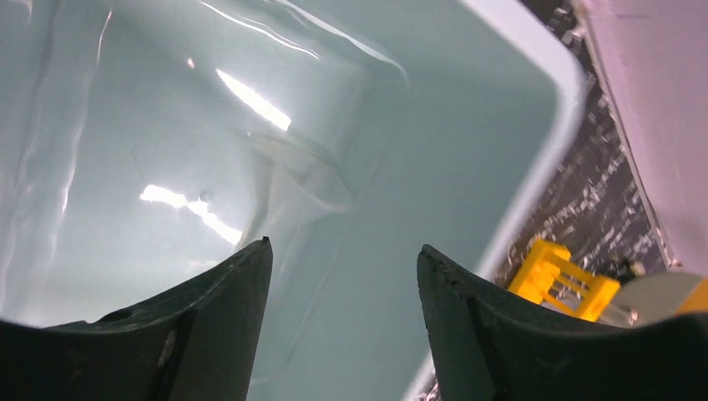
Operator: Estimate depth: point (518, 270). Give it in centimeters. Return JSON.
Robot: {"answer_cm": 47.2}
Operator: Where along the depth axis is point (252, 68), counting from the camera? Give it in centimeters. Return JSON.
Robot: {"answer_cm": 22.2}
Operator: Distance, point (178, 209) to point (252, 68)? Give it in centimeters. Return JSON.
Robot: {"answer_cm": 10.3}
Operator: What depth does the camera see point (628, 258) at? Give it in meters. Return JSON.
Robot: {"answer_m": 0.628}
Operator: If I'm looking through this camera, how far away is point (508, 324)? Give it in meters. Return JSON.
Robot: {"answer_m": 0.066}
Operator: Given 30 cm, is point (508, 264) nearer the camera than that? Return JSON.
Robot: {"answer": false}
